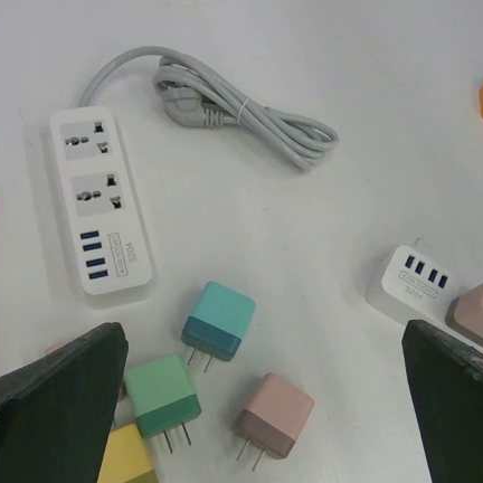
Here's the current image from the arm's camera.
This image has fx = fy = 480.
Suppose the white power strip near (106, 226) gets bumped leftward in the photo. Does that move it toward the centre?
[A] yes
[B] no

B

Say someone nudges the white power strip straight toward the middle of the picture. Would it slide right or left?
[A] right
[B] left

A

